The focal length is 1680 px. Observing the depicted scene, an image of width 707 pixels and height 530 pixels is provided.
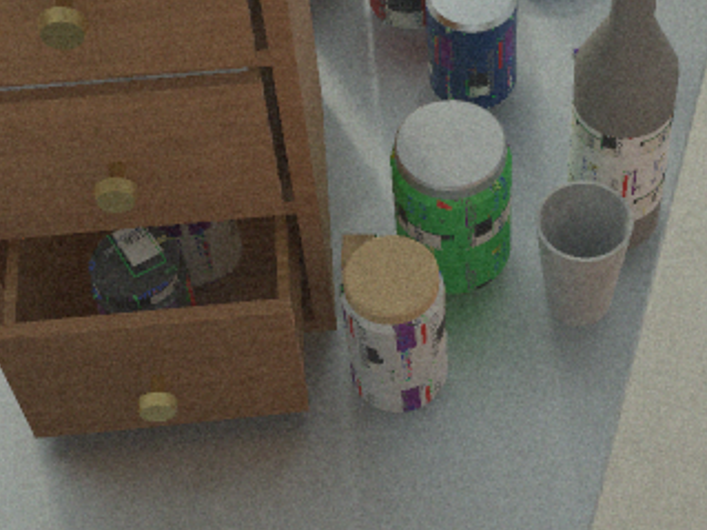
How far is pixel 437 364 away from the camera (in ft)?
4.033

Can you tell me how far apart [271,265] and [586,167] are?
0.847 feet

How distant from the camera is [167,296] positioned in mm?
1194

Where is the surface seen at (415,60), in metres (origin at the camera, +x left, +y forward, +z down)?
(-0.053, 1.448, -0.176)

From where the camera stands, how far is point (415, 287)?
1.157m

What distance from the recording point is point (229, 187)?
1.123 metres

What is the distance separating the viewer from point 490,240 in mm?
1265

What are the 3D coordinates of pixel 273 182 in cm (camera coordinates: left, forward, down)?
(5.2, 112.2, -5.4)

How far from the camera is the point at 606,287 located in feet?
4.081

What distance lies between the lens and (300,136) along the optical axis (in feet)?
3.608

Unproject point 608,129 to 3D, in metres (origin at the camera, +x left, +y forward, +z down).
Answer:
(-0.183, 1.199, -0.097)

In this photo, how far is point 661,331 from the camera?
2173 millimetres

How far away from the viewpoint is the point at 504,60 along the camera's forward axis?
1.369 meters

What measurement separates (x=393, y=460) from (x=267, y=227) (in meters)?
0.221
